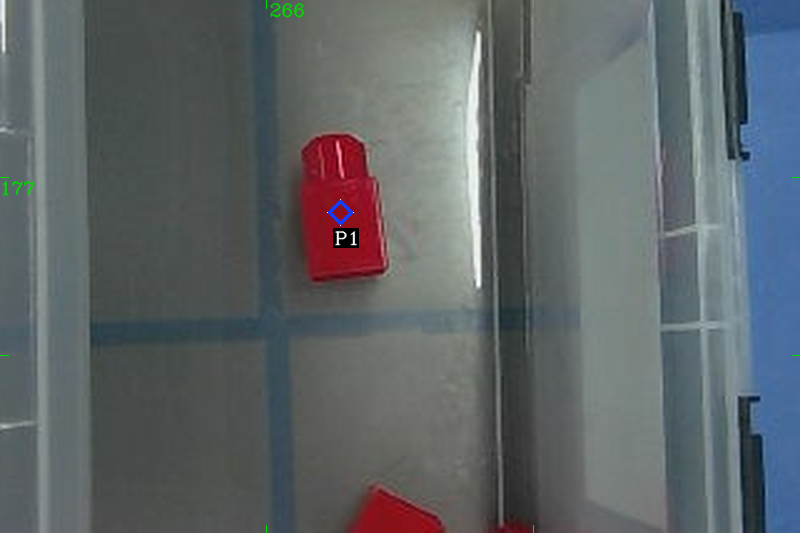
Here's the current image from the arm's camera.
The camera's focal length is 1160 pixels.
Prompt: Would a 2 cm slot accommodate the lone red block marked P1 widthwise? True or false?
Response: false

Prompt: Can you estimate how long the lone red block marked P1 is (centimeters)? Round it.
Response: 6 cm

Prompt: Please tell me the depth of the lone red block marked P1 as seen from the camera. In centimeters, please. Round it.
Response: 45 cm

